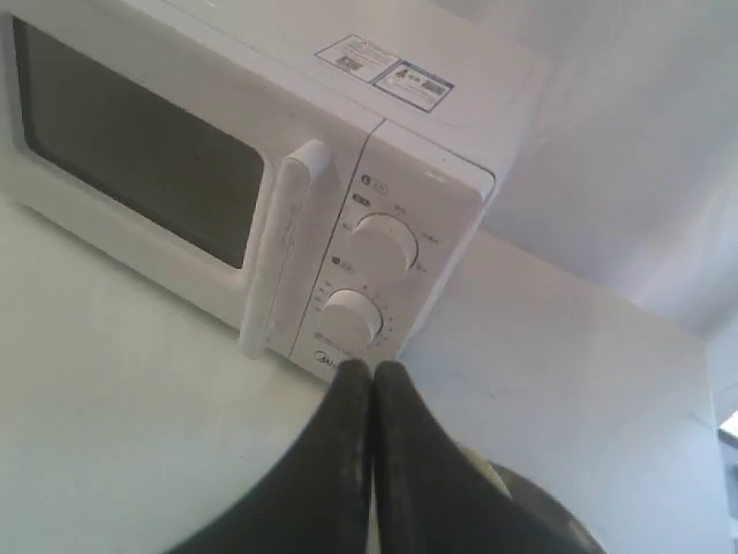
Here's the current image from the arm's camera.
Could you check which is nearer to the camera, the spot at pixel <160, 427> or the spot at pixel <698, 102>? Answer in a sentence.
Between the spot at pixel <160, 427> and the spot at pixel <698, 102>, the one more in the foreground is the spot at pixel <160, 427>.
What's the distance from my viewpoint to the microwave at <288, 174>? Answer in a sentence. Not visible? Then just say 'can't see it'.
The microwave at <288, 174> lies at roughly 14.0 inches from the camera.
